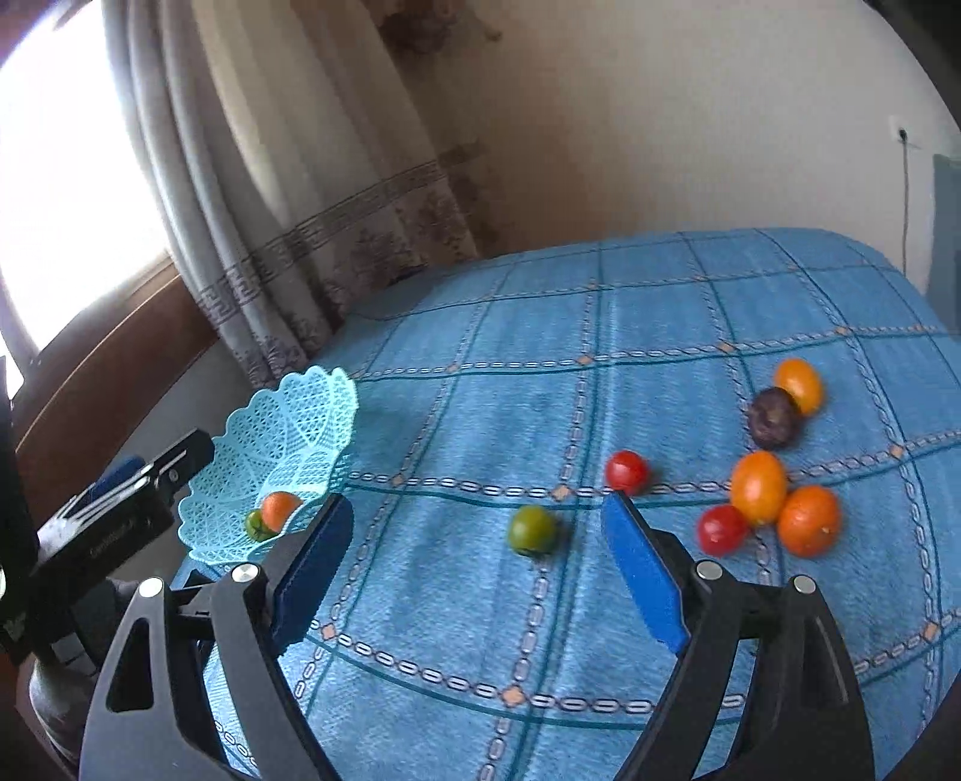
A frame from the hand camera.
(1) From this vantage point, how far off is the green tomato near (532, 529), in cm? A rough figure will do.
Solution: 19
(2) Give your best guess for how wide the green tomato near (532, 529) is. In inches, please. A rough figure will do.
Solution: 1
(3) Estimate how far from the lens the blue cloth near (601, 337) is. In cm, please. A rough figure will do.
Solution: 32
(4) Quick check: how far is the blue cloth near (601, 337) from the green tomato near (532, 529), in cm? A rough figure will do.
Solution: 20
